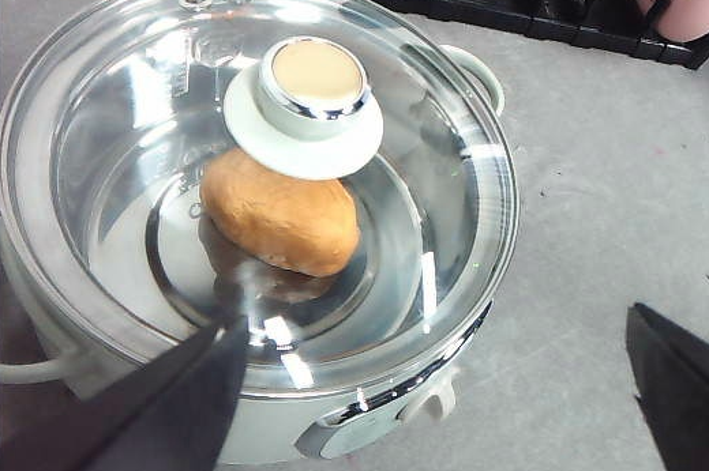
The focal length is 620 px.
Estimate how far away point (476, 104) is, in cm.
37.3
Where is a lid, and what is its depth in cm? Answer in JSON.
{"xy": [112, 127], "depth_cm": 33.1}
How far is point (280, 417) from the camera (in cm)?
25.6
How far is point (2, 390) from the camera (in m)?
0.328
